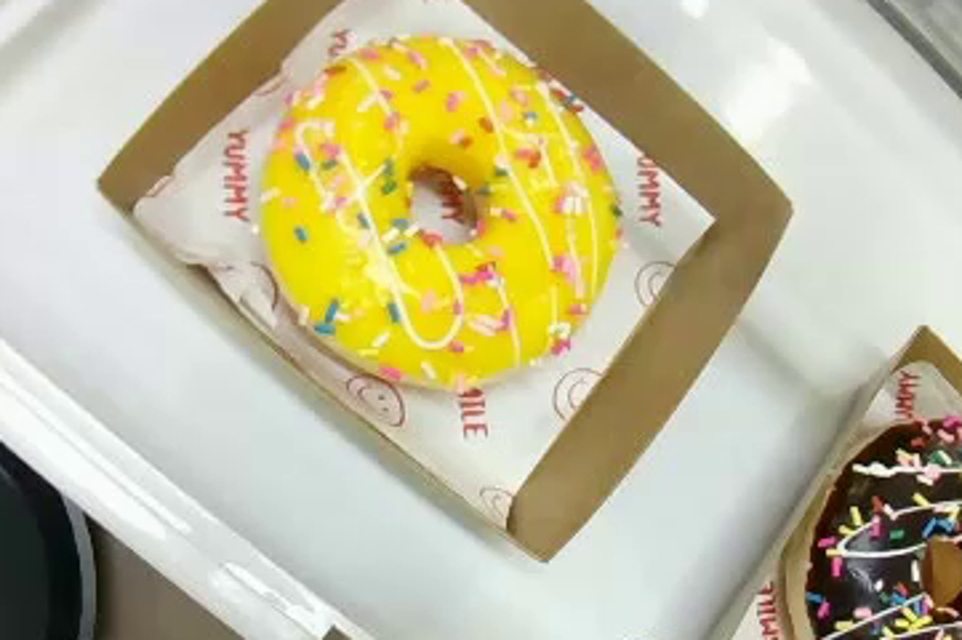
A horizontal scan of the image sees the sprinkled chocolate donut at pixel [920, 580] before the yellow-iced donut at pixel [417, 308]. At which edge, left or right, does the scan finish?
left

If I drag the yellow-iced donut at pixel [417, 308] straight away from the sprinkled chocolate donut at pixel [920, 580], which way does it move in the image, right or left?
left

